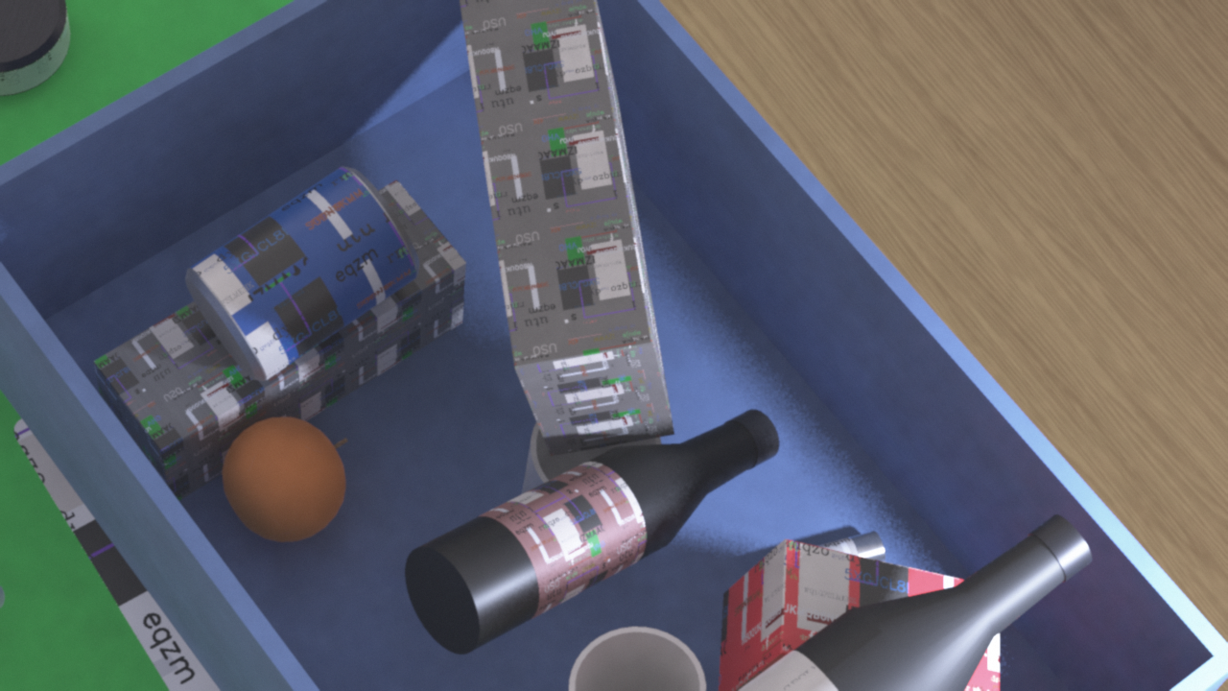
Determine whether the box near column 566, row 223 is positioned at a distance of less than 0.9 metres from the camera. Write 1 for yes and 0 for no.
0
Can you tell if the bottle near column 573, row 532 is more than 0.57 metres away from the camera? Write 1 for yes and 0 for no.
1
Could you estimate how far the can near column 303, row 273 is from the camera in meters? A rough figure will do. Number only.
1.4
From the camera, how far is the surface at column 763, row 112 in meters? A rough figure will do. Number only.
2.6
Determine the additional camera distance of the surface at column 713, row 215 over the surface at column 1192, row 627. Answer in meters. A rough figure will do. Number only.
0.2
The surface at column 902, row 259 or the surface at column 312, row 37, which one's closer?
surface at column 312, row 37
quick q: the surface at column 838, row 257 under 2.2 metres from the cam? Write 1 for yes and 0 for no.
1
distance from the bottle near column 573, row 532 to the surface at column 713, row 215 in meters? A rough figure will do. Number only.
0.3
